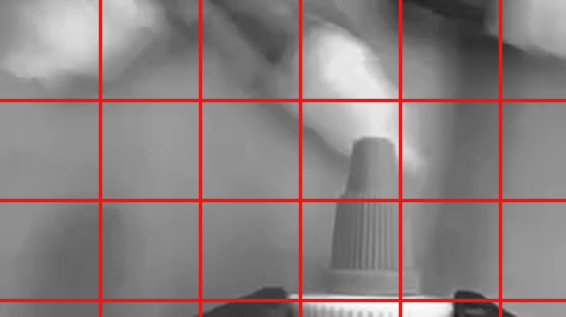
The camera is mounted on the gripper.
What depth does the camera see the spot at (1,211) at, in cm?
Somewhere near 14.0cm.
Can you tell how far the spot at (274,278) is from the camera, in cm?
Somewhere near 13.3cm.
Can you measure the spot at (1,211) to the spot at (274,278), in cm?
Roughly 5.8cm in a straight line.
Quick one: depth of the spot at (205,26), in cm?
14.1cm or so.
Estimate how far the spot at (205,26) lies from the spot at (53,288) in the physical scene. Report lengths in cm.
It's about 6.1cm.
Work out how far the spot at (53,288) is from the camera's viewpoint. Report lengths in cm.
Estimated at 13.6cm.
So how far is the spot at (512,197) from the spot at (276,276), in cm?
The distance is about 4.9cm.
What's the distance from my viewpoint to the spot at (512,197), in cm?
Its depth is about 13.2cm.
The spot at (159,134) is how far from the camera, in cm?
The spot at (159,134) sits about 14.0cm away.
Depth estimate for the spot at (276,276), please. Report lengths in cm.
Estimated at 13.3cm.
